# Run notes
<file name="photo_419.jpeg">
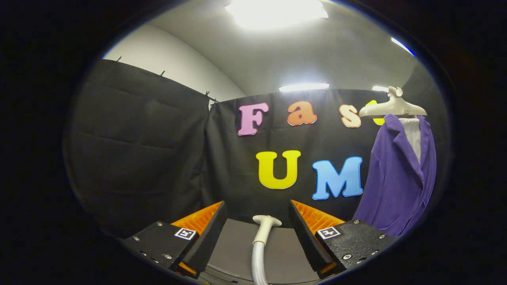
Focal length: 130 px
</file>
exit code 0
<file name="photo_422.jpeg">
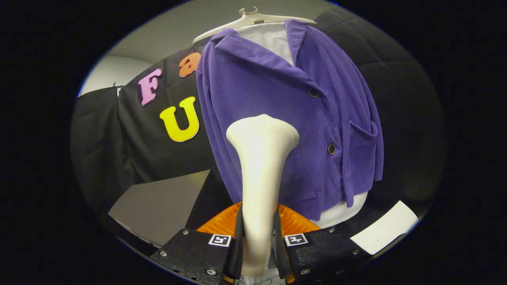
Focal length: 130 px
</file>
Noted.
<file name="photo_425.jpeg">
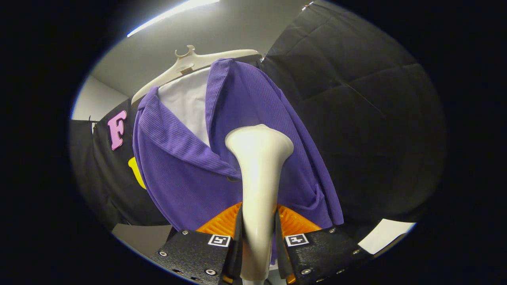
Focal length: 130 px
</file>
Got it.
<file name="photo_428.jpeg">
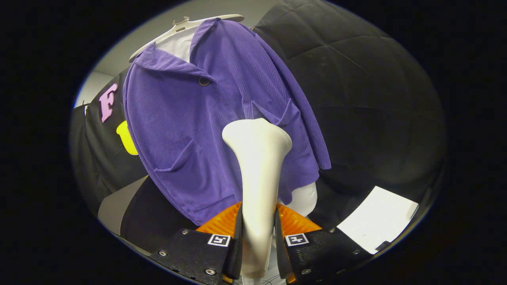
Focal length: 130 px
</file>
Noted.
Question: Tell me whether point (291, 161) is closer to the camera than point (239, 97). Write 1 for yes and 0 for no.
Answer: 0

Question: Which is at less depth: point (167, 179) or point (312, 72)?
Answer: point (167, 179)

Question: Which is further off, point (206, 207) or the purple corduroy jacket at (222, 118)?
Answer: point (206, 207)

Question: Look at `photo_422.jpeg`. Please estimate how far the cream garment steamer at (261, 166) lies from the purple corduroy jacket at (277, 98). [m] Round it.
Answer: about 0.15 m

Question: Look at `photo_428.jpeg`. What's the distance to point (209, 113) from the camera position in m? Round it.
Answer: about 0.18 m

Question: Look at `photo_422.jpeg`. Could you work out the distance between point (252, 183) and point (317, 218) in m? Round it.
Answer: about 0.22 m

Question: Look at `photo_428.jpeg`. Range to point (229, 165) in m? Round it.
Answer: about 0.19 m

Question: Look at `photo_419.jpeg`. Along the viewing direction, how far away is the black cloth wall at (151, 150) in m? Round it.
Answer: about 0.63 m

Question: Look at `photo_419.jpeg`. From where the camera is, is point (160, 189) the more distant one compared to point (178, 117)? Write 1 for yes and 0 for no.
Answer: 0

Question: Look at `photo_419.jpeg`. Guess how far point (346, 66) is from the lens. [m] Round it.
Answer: about 1.46 m

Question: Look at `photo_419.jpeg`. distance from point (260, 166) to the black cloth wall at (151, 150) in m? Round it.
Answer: about 0.77 m

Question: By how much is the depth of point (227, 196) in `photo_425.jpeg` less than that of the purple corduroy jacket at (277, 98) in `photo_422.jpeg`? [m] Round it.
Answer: 0.04 m

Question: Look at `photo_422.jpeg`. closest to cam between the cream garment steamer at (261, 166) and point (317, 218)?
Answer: the cream garment steamer at (261, 166)

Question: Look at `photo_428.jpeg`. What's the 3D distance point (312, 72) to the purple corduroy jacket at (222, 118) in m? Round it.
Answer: about 0.61 m

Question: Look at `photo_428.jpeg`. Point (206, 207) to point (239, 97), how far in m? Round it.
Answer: about 0.24 m

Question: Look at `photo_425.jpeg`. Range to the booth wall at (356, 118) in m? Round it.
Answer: about 0.43 m

